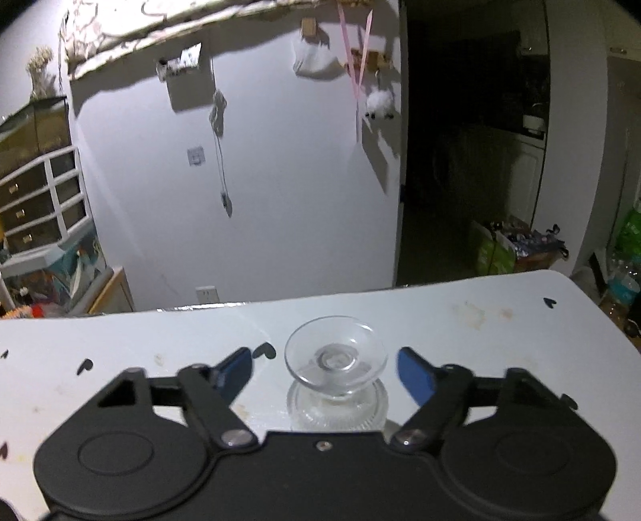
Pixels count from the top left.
Find the depth of pixel (x=499, y=128). Reply in plain English.
Answer: Estimated at 158 centimeters.
distance camera pixel (x=102, y=334)
Reply in plain English.
Answer: 33 centimeters.
How far is the matt white desk @ (x=481, y=321) from where the picture was taken? Reply in plain English.
Answer: Close to 34 centimeters.
Check whether the distance from the camera to pixel (x=320, y=97) exceeds 100 centimeters. Reply YES or NO.
Answer: NO
